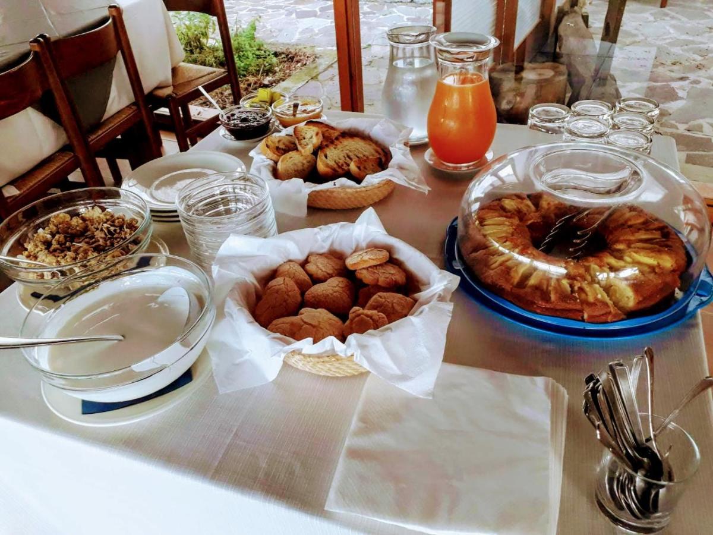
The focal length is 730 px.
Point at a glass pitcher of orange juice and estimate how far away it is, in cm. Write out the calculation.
Pixel: (462, 103)
Edges: (457, 170), (464, 32)
Span in the image = √((464 - 457)² + (170 - 32)²) = 138 px
Real span ≈ 22.9 cm
Distance from the camera = focal length × real span / span in the image = 730 × 22.9 / 138 = 121.1 cm
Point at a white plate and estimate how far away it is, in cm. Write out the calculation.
Pixel: (129, 412)
Edges: (53, 412), (209, 374)
Span in the image = √((209 - 53)² + (412 - 374)²) = 161 px
Real span ≈ 19.4 cm
Distance from the camera = focal length × real span / span in the image = 730 × 19.4 / 161 = 88.0 cm
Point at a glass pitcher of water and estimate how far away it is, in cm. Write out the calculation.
Pixel: (410, 78)
Edges: (410, 142), (411, 25)
Span in the image = √((411 - 410)² + (142 - 25)²) = 117 px
Real span ≈ 21.4 cm
Distance from the camera = focal length × real span / span in the image = 730 × 21.4 / 117 = 133.5 cm
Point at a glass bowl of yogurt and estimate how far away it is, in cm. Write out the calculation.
Pixel: (129, 312)
Edges: (28, 361), (210, 295)
Span in the image = √((210 - 28)² + (361 - 295)²) = 194 px
Real span ≈ 24.5 cm
Distance from the camera = focal length × real span / span in the image = 730 × 24.5 / 194 = 92.2 cm
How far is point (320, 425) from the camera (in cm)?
86.4
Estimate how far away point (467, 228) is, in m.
1.049
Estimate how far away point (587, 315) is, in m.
0.930
